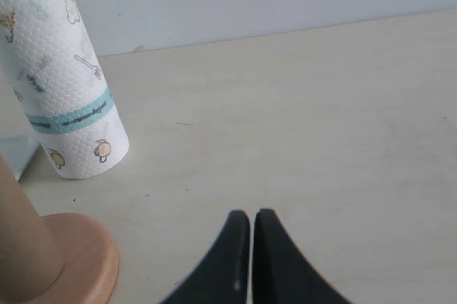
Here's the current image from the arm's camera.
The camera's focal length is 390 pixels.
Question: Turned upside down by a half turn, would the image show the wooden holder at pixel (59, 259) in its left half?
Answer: No

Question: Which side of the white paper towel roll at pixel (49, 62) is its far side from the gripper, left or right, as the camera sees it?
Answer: Left

